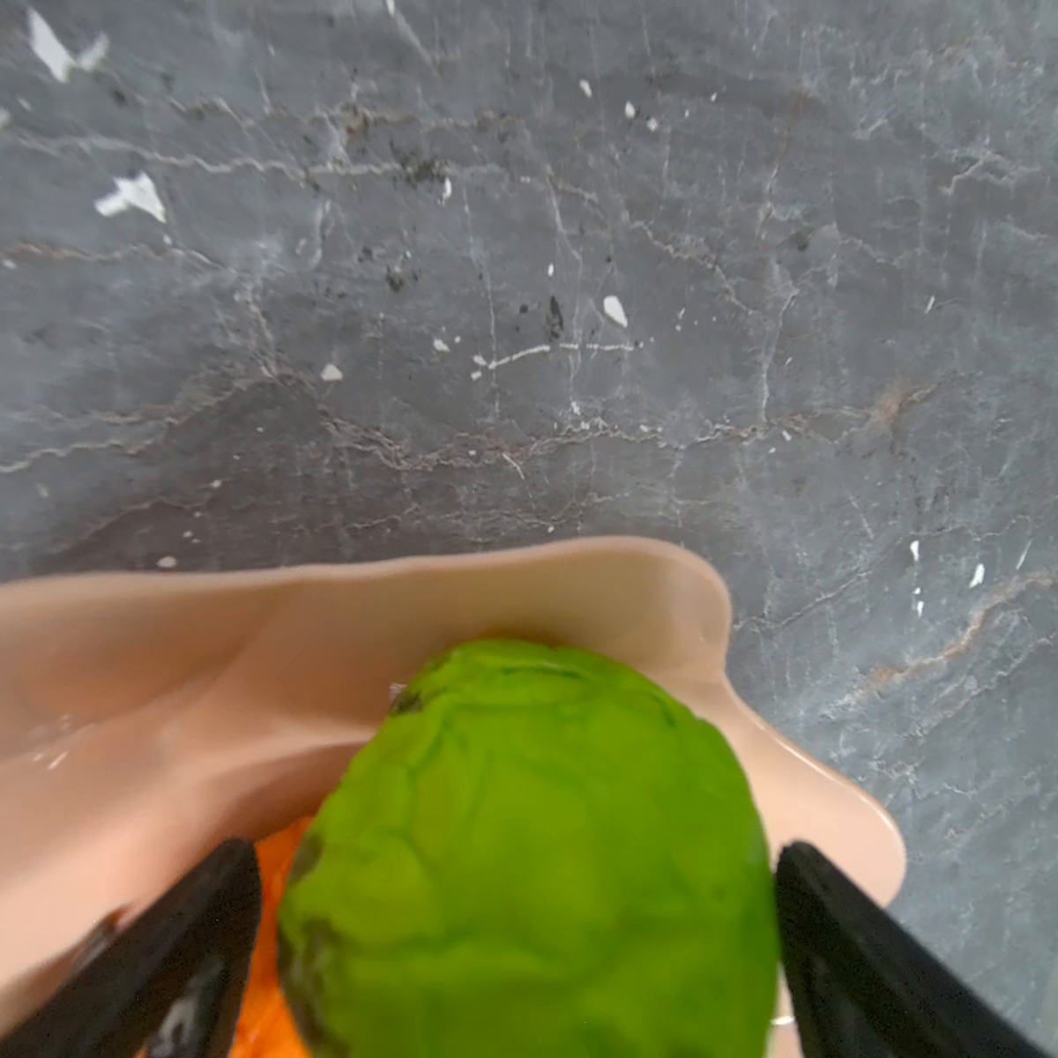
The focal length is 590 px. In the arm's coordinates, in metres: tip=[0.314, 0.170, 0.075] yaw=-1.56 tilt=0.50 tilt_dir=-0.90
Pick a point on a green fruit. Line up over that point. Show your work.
Green fruit: at (478, 839)
Where the gripper would land: (411, 692)
Gap right in the image ≈ -0.013 m (measured parallel to the ground, though from here the point appears right of the landing spot)
Gap up in the image ≈ 0.021 m (measured parallel to the ground, though from here the point appears below the landing spot)
Image right, in the arm's axes = (cos(yaw), sin(yaw)) = (cos(-1.56), sin(-1.56)) = (0.011, -1.000)
Image up, in the arm's axes = (-sin(yaw), cos(yaw)) = (1.000, 0.011)
Move = gap right × image right + gap up × image up = -0.013 × (0.011, -1.000) + 0.021 × (1.000, 0.011) = (0.021, 0.013) m
New position = tip + move = (0.314, 0.170) + (0.021, 0.013) = (0.335, 0.183) m
Length of the move = √(0.021² + 0.013²) = 0.025 m
Lined up to begin with (within 0.02 m)? 0.025 ≥ 0.02, so no
